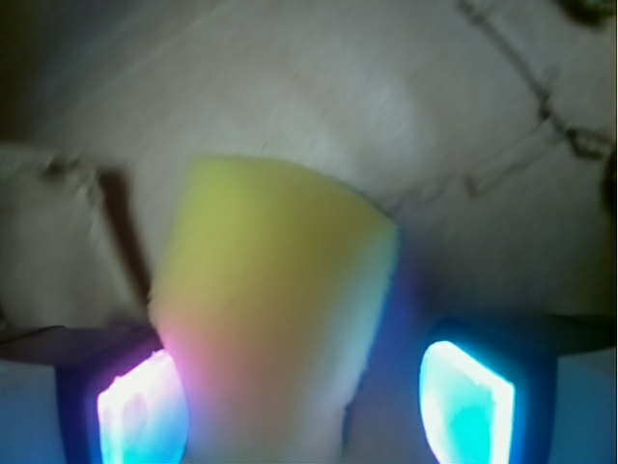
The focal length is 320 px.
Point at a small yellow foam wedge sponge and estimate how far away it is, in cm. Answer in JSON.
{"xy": [274, 328], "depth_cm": 7.2}
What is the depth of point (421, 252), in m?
0.072
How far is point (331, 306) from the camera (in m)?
0.071
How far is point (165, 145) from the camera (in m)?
0.076
